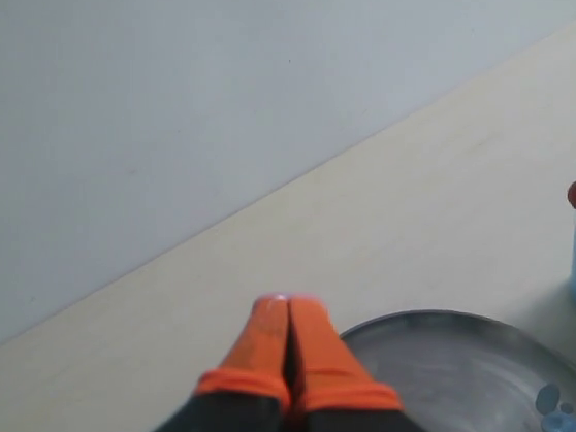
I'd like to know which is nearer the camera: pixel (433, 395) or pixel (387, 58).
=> Pixel (433, 395).
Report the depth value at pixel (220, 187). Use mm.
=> 664mm.
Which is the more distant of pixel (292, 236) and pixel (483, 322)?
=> Pixel (292, 236).
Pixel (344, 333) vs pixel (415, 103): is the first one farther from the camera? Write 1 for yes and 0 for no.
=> 0
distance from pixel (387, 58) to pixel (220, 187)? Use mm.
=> 294mm.
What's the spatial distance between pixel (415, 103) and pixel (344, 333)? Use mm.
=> 430mm.
